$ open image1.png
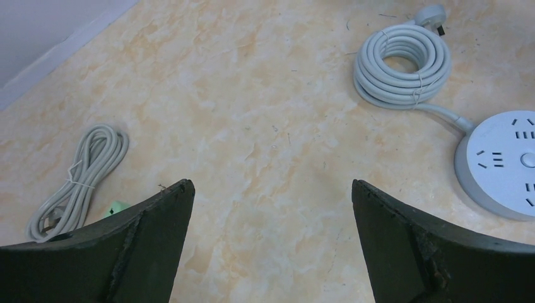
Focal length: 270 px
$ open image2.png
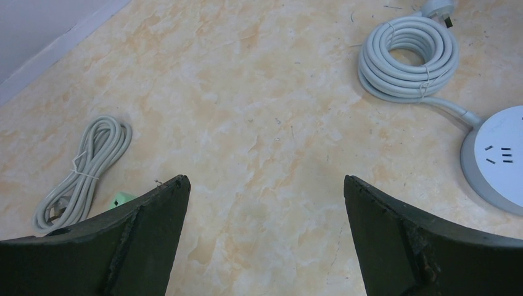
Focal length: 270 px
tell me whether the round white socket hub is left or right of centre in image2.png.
right
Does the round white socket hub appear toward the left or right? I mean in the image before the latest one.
right
